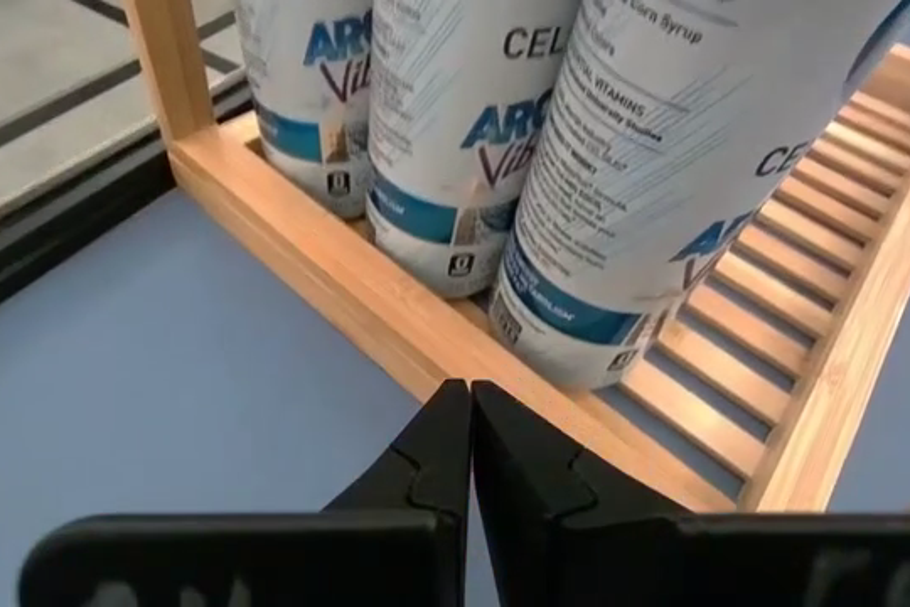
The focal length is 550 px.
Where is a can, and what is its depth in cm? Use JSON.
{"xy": [706, 83], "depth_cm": 9.6}
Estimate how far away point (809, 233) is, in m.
0.26
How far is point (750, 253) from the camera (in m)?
0.25
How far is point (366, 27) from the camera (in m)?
0.15
